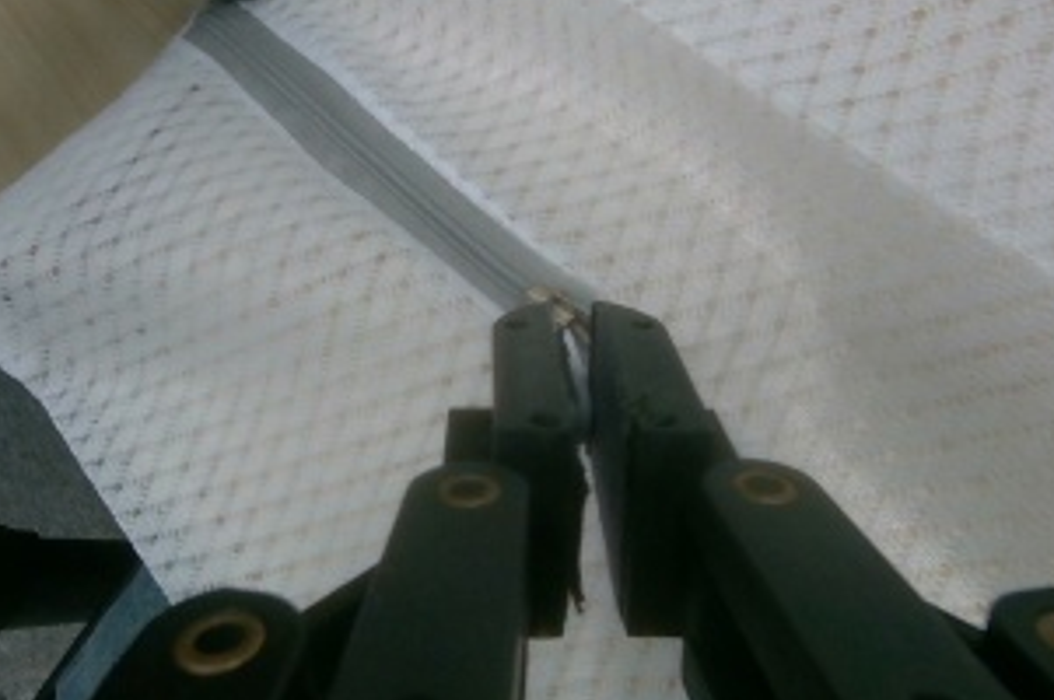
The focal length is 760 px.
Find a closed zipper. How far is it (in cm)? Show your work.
Pixel: (376, 159)
Edge pixels: (362, 199), (406, 145)
Size in the image = sqrt((406 - 362)^2 + (199 - 145)^2) = 70 px
Physical size: about 1.5 cm
Distance from the camera = focal length * physical size / size in the image = 760 * 1.5 / 70 = 16.3 cm
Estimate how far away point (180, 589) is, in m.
0.160
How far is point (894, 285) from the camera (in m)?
0.131
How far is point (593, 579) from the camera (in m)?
0.126
